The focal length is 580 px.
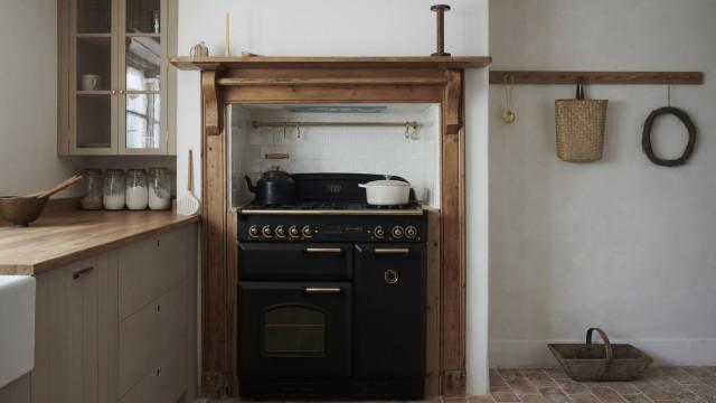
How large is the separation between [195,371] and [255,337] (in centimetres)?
39

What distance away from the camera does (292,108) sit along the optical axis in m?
3.21

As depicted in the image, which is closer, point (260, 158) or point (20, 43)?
point (20, 43)

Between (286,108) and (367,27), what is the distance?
24.5 inches

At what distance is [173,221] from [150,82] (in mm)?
1032

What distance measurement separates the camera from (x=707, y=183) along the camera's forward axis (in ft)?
11.5

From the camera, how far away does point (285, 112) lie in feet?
11.0

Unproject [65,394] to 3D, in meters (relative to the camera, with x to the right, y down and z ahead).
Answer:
(-0.81, 0.53, 1.59)

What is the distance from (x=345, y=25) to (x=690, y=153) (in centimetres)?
222

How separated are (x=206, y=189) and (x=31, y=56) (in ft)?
3.71

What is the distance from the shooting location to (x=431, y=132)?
10.3 ft

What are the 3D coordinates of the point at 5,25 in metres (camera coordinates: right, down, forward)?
(-1.69, -0.84, 2.76)

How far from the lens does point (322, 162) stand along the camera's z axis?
3.40 metres

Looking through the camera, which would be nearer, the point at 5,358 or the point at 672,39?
the point at 5,358

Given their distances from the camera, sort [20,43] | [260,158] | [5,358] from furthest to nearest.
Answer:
[260,158] → [20,43] → [5,358]

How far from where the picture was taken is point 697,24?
3.50 m

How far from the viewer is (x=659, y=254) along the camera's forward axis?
3527mm

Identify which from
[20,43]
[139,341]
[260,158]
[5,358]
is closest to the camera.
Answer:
[5,358]

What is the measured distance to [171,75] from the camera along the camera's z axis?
3217 mm

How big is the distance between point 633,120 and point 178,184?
2.68m

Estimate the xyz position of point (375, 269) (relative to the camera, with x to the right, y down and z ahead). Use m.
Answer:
(0.09, 0.33, 2.85)

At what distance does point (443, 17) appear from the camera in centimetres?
290

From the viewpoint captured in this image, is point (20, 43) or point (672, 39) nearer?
point (20, 43)
